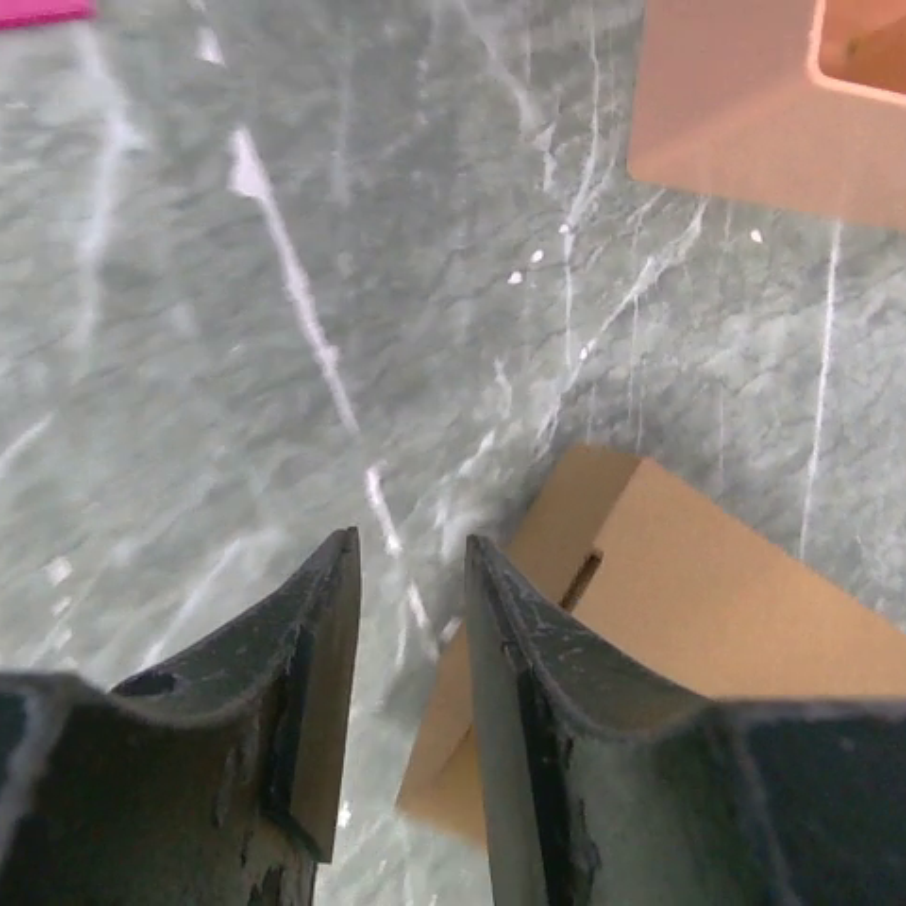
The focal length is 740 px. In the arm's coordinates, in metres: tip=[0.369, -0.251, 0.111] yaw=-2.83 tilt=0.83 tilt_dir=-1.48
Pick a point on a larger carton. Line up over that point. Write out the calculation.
Larger carton: pixel (620, 542)
Where the gripper would land: (360, 496)
Gap right in the image ≈ 0.066 m
Gap up in the image ≈ -0.010 m
Image right, in the arm's axes = (cos(yaw), sin(yaw)) = (cos(-2.83), sin(-2.83)) = (-0.952, -0.307)
Image up, in the arm's axes = (-sin(yaw), cos(yaw)) = (0.307, -0.952)
Move = gap right × image right + gap up × image up = 0.066 × (-0.952, -0.307) + (-0.010) × (0.307, -0.952) = (-0.066, -0.011) m
New position = tip + move = (0.369, -0.251) + (-0.066, -0.011) = (0.303, -0.262) m
Length of the move = √((-0.066)² + (-0.011)²) = 0.067 m
Already lined up (within 0.02 m)? 0.067 ≥ 0.02, so no
